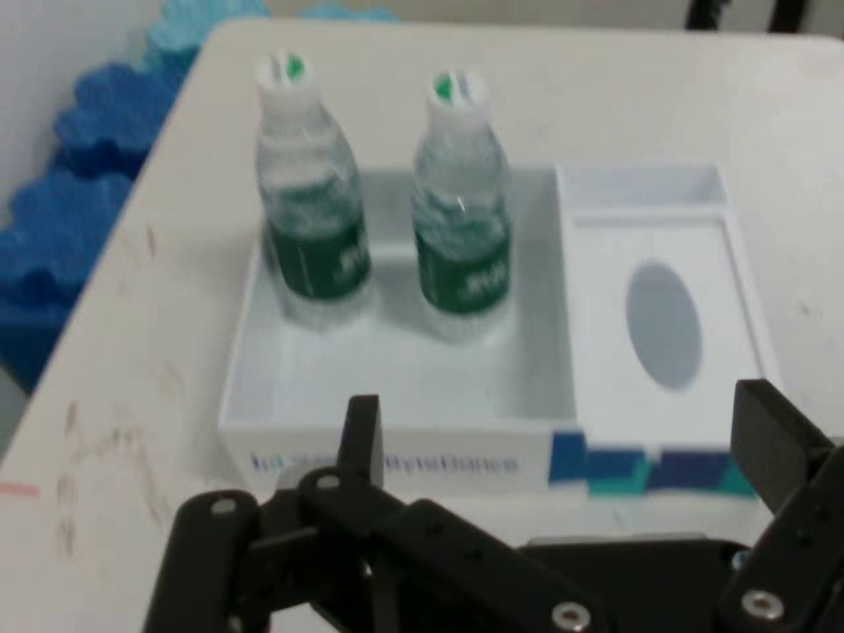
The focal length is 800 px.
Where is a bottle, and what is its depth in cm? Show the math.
Location: (309, 183)
Opposite edges: (262, 198), (359, 180)
Span in pixels = sqrt((359 - 262)^2 + (198 - 180)^2) = 99 px
Real span: about 5.7 cm
Distance from the camera = focal length * real span / span in pixels = 800 * 5.7 / 99 = 46.1 cm
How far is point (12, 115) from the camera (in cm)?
70.8
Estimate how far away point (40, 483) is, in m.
0.483
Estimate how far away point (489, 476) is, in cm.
44.8
